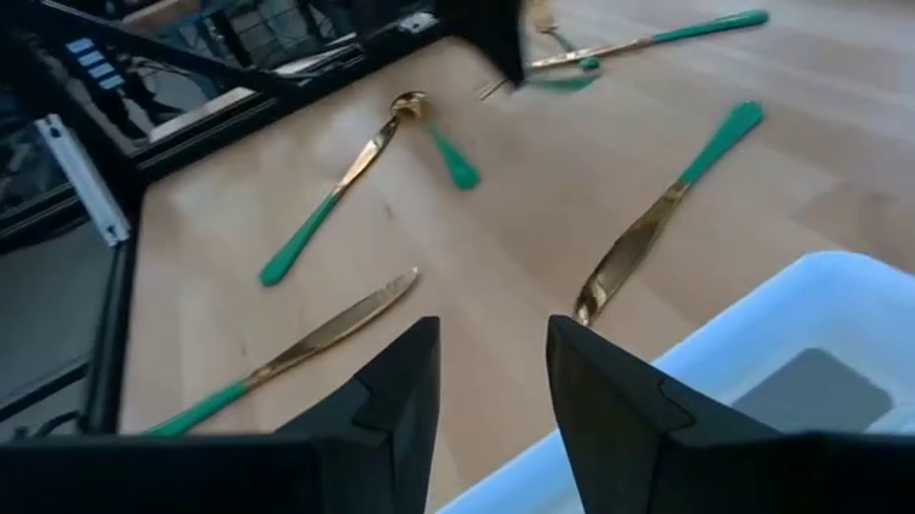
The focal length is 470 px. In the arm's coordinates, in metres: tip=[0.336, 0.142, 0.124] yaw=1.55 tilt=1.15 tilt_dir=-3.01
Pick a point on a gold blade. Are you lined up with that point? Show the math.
Gold blade: at (350, 320)
Going straight down, the gripper lands at: (576, 489)
Error right in the picture ≈ -0.132 m
Error up in the picture ≈ 0.122 m
Picture right, in the arm's axes = (cos(yaw), sin(yaw)) = (cos(1.55), sin(1.55)) = (0.021, 1.000)
Picture up, in the arm's axes = (-sin(yaw), cos(yaw)) = (-1.000, 0.021)
Move = error right × picture right + error up × picture up = -0.132 × (0.021, 1.000) + 0.122 × (-1.000, 0.021) = (-0.125, -0.129) m
Target = tip + move = (0.336, 0.142) + (-0.125, -0.129) = (0.211, 0.013) m
Length of the move = √((-0.125)² + (-0.129)²) = 0.180 m
Lined up (within 0.02 m)? 0.180 ≥ 0.02, so no
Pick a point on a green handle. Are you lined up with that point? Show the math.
Green handle: at (280, 263)
Going straight down, the gripper lands at: (576, 489)
Error right in the picture ≈ -0.205 m
Error up in the picture ≈ 0.193 m
Picture right, in the arm's axes = (cos(yaw), sin(yaw)) = (cos(1.55), sin(1.55)) = (0.021, 1.000)
Picture up, in the arm's axes = (-sin(yaw), cos(yaw)) = (-1.000, 0.021)
Move = error right × picture right + error up × picture up = -0.205 × (0.021, 1.000) + 0.193 × (-1.000, 0.021) = (-0.197, -0.201) m
Target = tip + move = (0.336, 0.142) + (-0.197, -0.201) = (0.139, -0.059) m
Length of the move = √((-0.197)² + (-0.201)²) = 0.281 m
Lined up (within 0.02 m)? 0.281 ≥ 0.02, so no
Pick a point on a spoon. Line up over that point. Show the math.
Spoon: at (411, 104)
Going straight down, the gripper lands at: (576, 489)
Error right in the picture ≈ -0.107 m
Error up in the picture ≈ 0.390 m
Picture right, in the arm's axes = (cos(yaw), sin(yaw)) = (cos(1.55), sin(1.55)) = (0.021, 1.000)
Picture up, in the arm's axes = (-sin(yaw), cos(yaw)) = (-1.000, 0.021)
Move = error right × picture right + error up × picture up = -0.107 × (0.021, 1.000) + 0.390 × (-1.000, 0.021) = (-0.392, -0.099) m
Target = tip + move = (0.336, 0.142) + (-0.392, -0.099) = (-0.056, 0.043) m
Length of the move = √((-0.392)² + (-0.099)²) = 0.404 m
Already lined up (within 0.02 m)? 0.404 ≥ 0.02, so no
